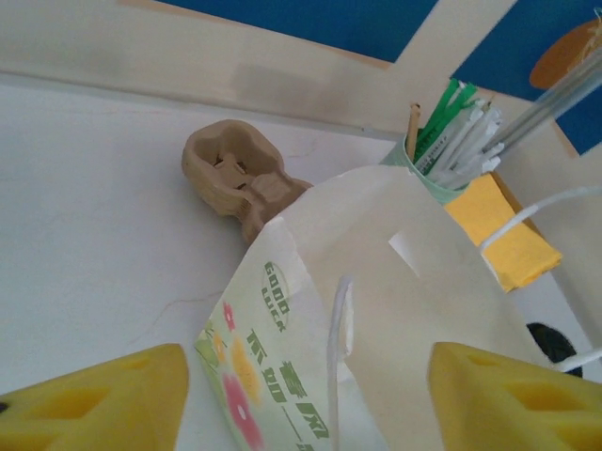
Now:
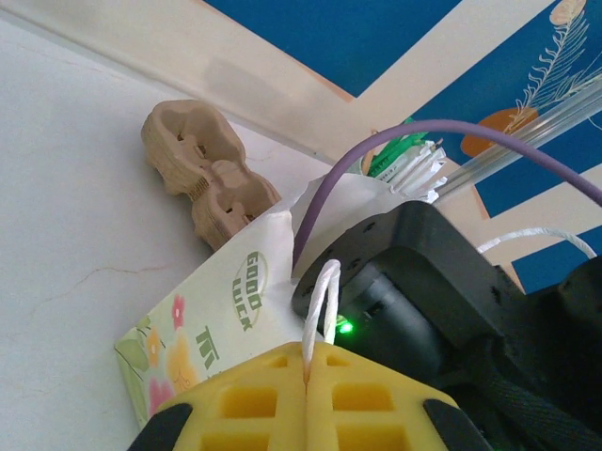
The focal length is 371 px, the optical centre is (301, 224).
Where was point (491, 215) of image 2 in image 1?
[580, 152]
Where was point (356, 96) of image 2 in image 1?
[392, 61]
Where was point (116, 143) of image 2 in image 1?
[164, 178]
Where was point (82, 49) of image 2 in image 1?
[119, 95]
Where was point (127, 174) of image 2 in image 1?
[179, 206]
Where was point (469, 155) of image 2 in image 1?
[542, 88]
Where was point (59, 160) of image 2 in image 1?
[119, 209]
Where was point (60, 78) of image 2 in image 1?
[106, 131]
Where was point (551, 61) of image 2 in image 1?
out of view
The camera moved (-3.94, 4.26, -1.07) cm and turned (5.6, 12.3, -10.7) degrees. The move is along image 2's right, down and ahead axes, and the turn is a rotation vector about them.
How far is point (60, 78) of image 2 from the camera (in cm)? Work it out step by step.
Same point in image 1: (106, 131)
Lens distortion: small
Corrected for the turn = (106, 131) rotated by (-5.6, -12.3, 10.7) degrees = (19, 112)
Parallax in x = 19 - 60 = -41 px
Pixels from centre = 19 - 301 = -282 px
Depth = (focal length * move right - pixels from centre * move ahead) / parallax = (371 * (-3.94) - (-282) * (-1.07)) / (-41) = (-1461.74 - 301.74) / (-41) = -1763.48 / (-41) = 43.0 cm
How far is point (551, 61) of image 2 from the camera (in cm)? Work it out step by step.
Same point in image 1: out of view, so can't triangulate
Depth: about 65.5 cm
